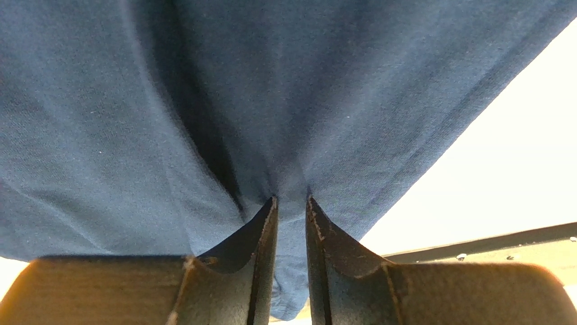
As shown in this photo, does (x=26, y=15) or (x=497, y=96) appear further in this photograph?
(x=497, y=96)

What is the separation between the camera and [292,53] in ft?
0.300

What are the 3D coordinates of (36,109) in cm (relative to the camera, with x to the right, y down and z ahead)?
(-9.2, -2.0, 10.4)

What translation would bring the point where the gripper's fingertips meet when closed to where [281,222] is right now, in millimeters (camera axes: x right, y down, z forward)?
(-5, 12, 12)

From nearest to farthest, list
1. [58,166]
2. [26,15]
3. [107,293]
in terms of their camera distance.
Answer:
[107,293], [26,15], [58,166]

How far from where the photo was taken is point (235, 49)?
0.090 meters

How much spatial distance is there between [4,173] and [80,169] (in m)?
0.033

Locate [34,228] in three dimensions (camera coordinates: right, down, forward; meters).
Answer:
(-0.152, 0.037, 0.170)

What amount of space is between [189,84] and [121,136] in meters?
0.040

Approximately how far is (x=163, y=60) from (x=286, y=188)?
0.074 metres

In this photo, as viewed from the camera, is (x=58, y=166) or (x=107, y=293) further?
(x=58, y=166)

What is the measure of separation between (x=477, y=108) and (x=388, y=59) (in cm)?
4.1

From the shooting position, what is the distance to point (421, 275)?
32 millimetres

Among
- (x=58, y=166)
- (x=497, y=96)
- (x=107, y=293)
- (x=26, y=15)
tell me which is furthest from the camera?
(x=58, y=166)

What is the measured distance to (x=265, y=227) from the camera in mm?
102

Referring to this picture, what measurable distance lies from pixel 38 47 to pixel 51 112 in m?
0.027

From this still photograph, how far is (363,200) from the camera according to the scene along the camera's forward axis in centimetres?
15.0

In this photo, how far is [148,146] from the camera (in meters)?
0.119

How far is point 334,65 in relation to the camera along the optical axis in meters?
0.093

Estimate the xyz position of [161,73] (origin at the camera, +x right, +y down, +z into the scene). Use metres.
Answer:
(-0.042, -0.029, 0.093)

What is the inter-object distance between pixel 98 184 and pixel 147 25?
0.090m

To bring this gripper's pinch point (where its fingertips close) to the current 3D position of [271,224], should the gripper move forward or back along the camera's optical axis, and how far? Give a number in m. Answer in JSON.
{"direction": "back", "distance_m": 0.044}

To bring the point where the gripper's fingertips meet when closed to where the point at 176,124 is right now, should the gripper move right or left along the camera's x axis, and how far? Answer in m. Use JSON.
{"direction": "left", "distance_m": 0.042}

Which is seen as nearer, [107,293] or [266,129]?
[107,293]

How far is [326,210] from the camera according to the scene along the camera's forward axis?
0.510 ft

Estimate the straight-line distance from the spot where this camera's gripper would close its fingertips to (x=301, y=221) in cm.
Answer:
1.9

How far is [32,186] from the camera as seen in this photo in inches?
5.27
